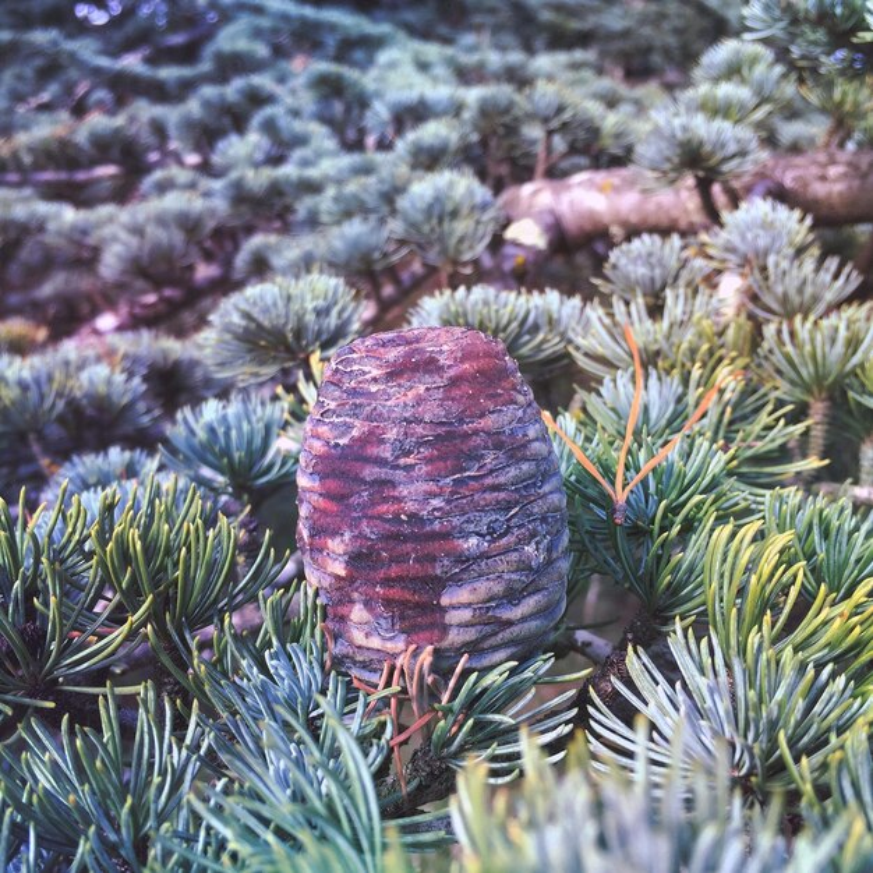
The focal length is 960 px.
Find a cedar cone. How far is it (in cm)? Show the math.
Pixel: (431, 504)
Endpoints: (406, 331), (453, 665)
Apparent size = √((453 − 406)² + (665 − 331)²) = 337 px
Actual size ≈ 7.1 cm
Depth = focal length × actual size ÷ apparent size = 960 × 7.1 ÷ 337 = 20.2 cm
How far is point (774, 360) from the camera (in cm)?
29.1
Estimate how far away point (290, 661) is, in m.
0.205
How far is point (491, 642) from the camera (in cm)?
20.2
